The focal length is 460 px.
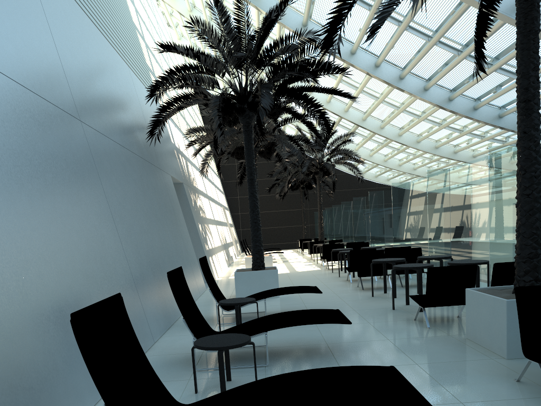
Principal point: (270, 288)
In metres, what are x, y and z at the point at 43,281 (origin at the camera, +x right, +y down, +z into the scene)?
(-2.01, -0.06, 4.08)

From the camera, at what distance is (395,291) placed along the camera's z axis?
940 cm

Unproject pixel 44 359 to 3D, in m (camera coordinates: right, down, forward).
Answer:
(-1.83, 0.57, 3.73)

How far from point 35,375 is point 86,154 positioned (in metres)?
3.72

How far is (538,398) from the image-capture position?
12.6ft

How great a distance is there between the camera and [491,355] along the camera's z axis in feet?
16.8

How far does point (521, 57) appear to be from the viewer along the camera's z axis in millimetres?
5109

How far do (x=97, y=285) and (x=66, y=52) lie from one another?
12.4ft

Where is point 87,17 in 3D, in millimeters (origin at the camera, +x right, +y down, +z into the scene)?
(-3362, -4976, 8460)

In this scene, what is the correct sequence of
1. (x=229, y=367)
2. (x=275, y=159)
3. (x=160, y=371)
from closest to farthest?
(x=229, y=367)
(x=160, y=371)
(x=275, y=159)

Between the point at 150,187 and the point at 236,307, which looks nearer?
the point at 236,307

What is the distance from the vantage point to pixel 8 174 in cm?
401

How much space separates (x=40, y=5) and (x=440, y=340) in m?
6.87

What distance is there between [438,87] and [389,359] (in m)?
14.4

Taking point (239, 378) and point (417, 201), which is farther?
point (417, 201)

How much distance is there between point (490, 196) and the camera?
753cm

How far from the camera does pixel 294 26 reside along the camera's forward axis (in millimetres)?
15930

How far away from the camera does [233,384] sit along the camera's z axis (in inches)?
186

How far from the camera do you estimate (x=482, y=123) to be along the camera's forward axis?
57.8 ft

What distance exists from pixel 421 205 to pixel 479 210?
3297mm

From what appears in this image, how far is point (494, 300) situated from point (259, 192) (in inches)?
1222

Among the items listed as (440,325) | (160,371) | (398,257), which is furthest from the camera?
(398,257)

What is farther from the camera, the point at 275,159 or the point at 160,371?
the point at 275,159
